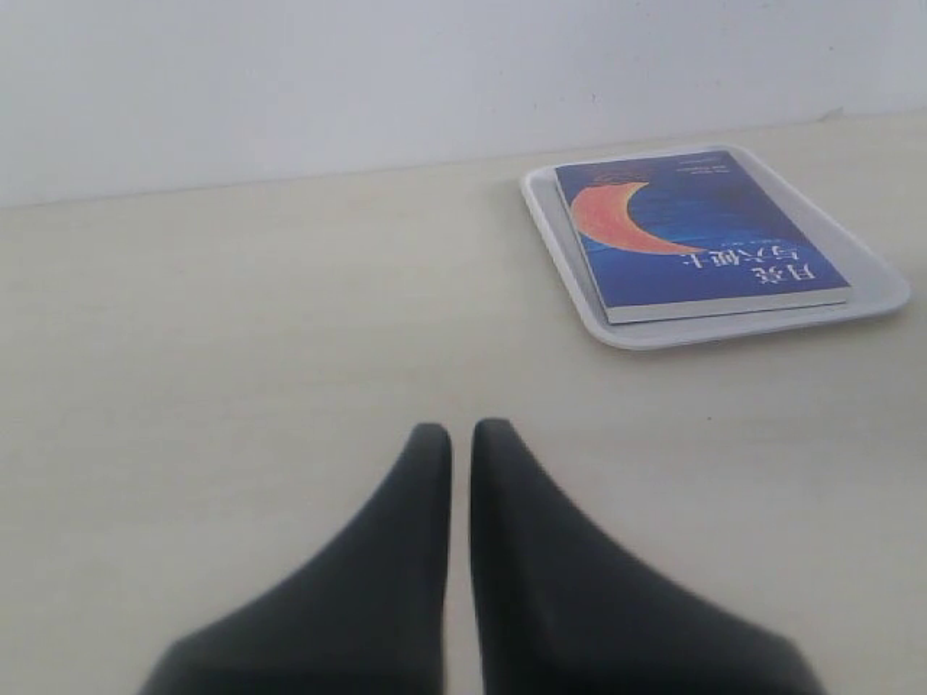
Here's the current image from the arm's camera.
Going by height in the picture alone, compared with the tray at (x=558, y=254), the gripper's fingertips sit lower.
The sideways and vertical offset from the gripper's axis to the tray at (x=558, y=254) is 2.6 inches right and 2.5 inches down.
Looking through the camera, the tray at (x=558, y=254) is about 19.7 inches away.
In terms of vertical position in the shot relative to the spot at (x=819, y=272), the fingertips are further down.
